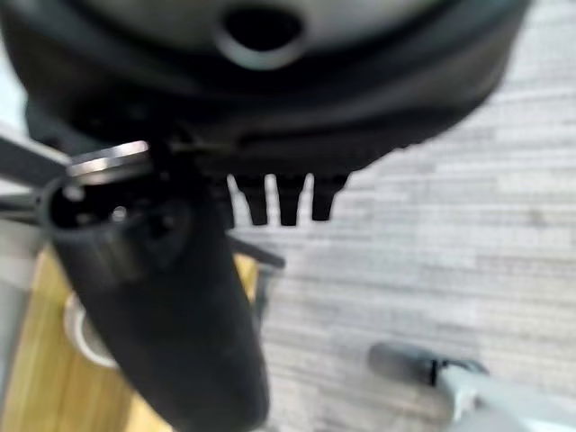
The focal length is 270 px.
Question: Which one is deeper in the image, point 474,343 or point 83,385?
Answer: Point 474,343.

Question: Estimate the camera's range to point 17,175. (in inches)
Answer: 6.9 inches.

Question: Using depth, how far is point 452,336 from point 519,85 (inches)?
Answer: 19.3 inches.

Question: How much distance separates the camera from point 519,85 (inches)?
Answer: 20.3 inches.

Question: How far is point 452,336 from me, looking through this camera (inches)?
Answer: 18.8 inches.

